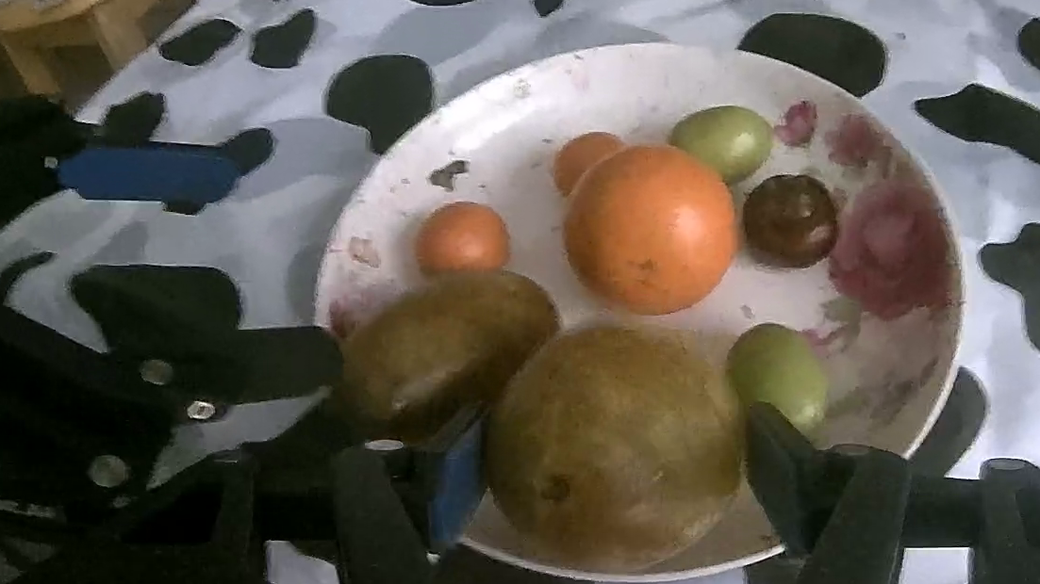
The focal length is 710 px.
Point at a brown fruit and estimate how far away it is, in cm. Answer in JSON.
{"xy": [616, 445], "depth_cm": 11.2}
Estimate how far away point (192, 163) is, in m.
0.186
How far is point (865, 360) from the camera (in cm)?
20.4
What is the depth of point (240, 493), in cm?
7.6
